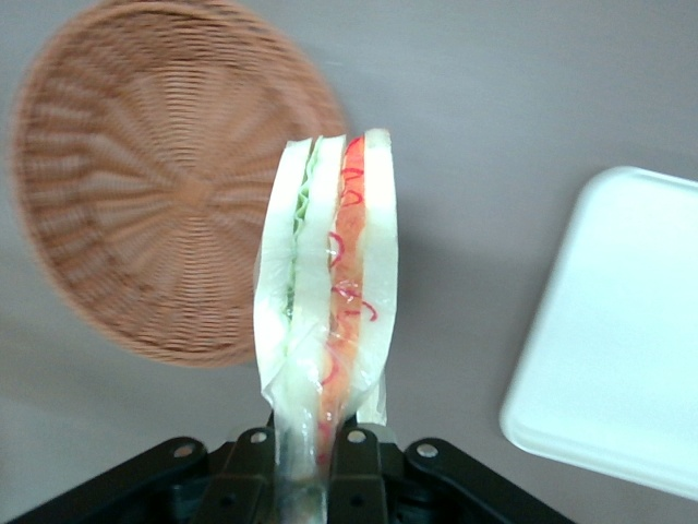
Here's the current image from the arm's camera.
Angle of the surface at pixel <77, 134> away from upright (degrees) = 39
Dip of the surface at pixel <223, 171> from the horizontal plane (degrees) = 5
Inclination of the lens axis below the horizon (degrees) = 75
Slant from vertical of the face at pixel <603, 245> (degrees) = 90
